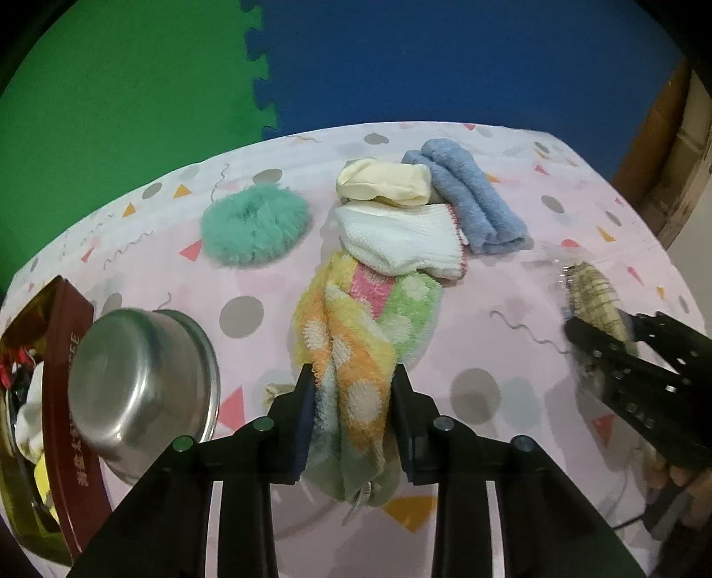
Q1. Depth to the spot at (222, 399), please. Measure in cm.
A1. roughly 13.7 centimetres

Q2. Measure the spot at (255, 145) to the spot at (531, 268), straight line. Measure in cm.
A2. roughly 33.7 centimetres

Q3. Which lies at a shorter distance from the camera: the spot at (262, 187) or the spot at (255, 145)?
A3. the spot at (262, 187)

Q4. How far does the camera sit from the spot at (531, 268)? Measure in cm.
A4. roughly 18.8 centimetres

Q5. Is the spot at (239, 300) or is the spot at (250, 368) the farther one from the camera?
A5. the spot at (239, 300)

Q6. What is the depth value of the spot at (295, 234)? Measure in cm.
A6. roughly 19.1 centimetres

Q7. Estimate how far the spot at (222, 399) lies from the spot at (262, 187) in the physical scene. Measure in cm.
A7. roughly 16.2 centimetres

